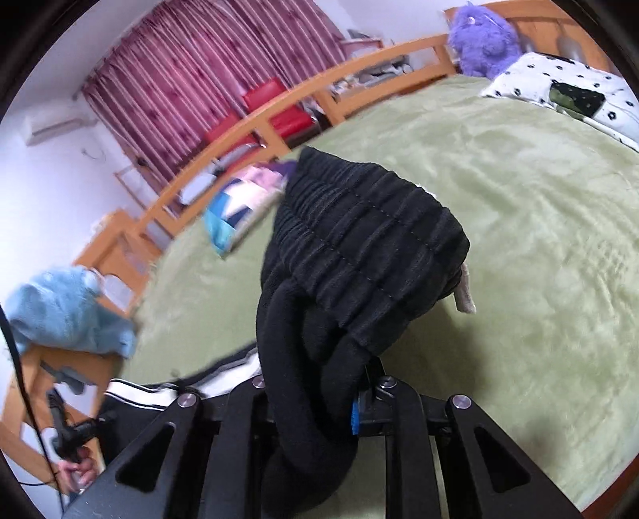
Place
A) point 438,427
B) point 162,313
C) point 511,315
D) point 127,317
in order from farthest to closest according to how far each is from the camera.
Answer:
point 127,317 → point 162,313 → point 511,315 → point 438,427

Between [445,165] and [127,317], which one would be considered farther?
[127,317]

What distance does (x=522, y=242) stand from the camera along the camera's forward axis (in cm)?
21.7

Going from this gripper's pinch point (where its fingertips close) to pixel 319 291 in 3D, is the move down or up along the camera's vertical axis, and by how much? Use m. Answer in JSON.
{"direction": "up", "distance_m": 0.030}

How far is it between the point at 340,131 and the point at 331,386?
0.95 metres

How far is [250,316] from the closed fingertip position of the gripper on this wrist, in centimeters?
29.3

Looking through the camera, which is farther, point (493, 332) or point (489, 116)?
point (489, 116)

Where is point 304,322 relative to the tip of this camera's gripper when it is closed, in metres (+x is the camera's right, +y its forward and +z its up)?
(-0.008, -0.041, 0.018)

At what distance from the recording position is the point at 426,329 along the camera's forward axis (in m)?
0.23

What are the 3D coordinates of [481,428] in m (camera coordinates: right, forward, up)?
(0.049, 0.054, -0.049)

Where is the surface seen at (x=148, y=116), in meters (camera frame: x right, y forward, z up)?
(-1.695, 1.570, 1.498)

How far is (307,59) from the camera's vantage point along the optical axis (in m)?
1.63

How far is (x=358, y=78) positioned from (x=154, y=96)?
1.87m

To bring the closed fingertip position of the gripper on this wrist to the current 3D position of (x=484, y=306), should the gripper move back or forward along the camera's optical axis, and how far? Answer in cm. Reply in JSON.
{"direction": "forward", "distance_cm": 7.7}

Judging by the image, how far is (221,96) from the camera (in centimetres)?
166.7

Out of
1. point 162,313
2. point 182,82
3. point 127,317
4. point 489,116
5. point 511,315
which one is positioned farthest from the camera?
point 182,82

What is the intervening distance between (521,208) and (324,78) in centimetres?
91.2

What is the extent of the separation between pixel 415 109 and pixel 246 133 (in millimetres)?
666

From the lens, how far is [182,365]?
0.40 meters

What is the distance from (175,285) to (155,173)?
204.1cm

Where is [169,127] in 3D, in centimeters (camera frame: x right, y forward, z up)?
(-148.0, 171.1, 137.7)

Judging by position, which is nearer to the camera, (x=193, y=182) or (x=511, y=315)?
(x=511, y=315)

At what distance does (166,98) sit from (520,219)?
266.1 centimetres

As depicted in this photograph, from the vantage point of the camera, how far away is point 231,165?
168.6 centimetres

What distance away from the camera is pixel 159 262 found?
1.04 meters

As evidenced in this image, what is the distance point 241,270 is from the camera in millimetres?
518

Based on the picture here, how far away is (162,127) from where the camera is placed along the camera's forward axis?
169.4 cm
